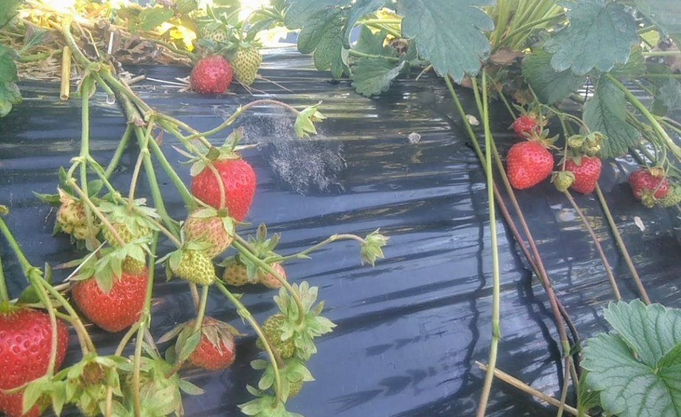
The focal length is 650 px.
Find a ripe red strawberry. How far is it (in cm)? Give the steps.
Pixel: (113, 300)
Edge pixels: (78, 306), (145, 294)
Size in the image = √((145 - 78)² + (306 - 294)²) = 68 px
Real size ≈ 3.2 cm
Depth = focal length × real size / size in the image = 650 × 3.2 / 68 = 30.6 cm
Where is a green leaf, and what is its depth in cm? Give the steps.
Pixel: (610, 119)
Edge pixels: (598, 79), (621, 155)
Size in the image = √((621 - 598)² + (155 - 79)²) = 79 px
Real size ≈ 6.2 cm
Depth = focal length × real size / size in the image = 650 × 6.2 / 79 = 51.0 cm
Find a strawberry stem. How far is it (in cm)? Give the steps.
Pixel: (86, 153)
Edge pixels: (84, 79), (91, 247)
Size in the image = √((91 - 84)² + (247 - 79)²) = 168 px
Real size ≈ 8.3 cm
Depth = focal length × real size / size in the image = 650 × 8.3 / 168 = 32.1 cm
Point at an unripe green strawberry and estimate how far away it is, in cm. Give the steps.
Pixel: (208, 232)
Edge pixels: (187, 218), (228, 246)
Size in the image = √((228 - 187)² + (246 - 218)²) = 50 px
Real size ≈ 2.3 cm
Depth = focal length × real size / size in the image = 650 × 2.3 / 50 = 29.9 cm
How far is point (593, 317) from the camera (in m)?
0.45
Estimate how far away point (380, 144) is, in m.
0.49
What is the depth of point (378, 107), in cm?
53.0
